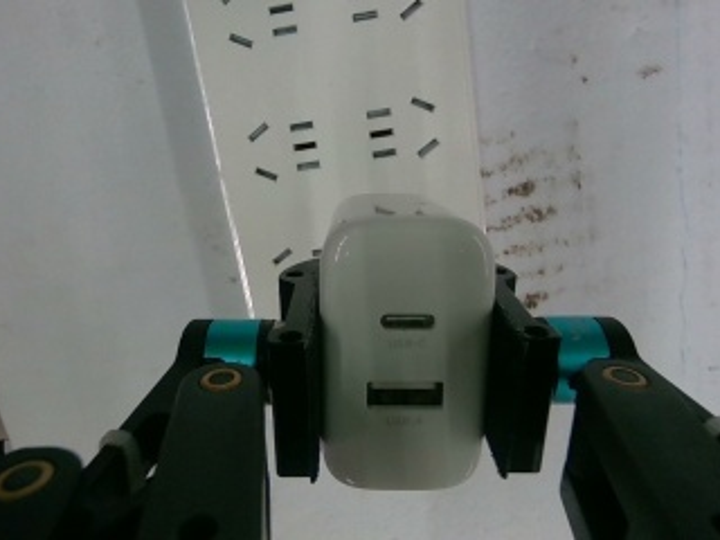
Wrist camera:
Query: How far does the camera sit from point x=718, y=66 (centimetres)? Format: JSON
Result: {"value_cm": 18.0}
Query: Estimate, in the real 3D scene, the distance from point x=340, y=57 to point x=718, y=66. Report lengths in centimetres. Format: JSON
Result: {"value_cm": 13.8}
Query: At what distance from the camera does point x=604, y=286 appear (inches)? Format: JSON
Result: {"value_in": 7.9}
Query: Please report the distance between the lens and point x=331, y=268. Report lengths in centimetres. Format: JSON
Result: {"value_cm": 8.3}
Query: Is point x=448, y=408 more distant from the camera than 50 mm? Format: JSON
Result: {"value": true}
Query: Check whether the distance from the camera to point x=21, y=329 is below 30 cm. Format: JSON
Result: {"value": true}
